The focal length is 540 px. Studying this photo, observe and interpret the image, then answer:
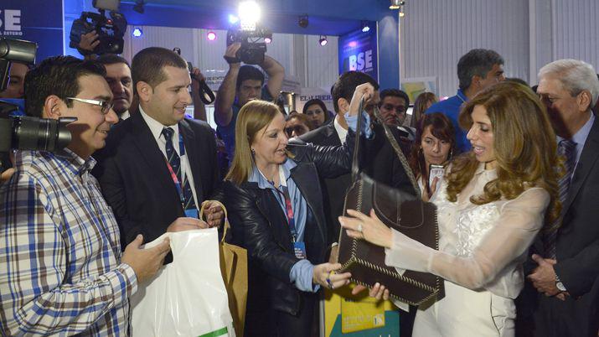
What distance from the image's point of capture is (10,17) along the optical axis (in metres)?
5.16

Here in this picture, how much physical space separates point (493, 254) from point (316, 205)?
937 mm

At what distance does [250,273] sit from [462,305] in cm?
106

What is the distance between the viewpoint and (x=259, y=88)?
516 cm

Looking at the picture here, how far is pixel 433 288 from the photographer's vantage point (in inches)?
81.0

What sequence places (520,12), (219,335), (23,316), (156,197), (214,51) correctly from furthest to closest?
(214,51) → (520,12) → (156,197) → (219,335) → (23,316)

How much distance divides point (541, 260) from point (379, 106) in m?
2.86

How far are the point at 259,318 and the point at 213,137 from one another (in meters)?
1.00

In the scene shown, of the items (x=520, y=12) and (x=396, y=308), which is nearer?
(x=396, y=308)

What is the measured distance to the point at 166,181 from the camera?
2.50m

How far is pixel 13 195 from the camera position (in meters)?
1.50

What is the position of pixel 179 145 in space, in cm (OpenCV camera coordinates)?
(-60, -12, 270)

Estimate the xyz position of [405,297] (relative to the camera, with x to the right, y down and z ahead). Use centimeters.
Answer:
(42, 50, 210)

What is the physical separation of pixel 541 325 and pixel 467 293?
887 mm

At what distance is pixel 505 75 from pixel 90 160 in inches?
558

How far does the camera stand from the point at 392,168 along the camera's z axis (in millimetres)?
3643

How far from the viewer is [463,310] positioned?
6.85 ft

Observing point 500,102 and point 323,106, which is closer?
point 500,102

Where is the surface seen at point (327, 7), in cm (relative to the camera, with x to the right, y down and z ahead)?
(40, -236, 784)

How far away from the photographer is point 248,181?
8.47ft

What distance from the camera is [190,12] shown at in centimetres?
724

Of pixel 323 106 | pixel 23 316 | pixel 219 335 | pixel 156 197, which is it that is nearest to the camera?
pixel 23 316

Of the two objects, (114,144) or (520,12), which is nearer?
(114,144)
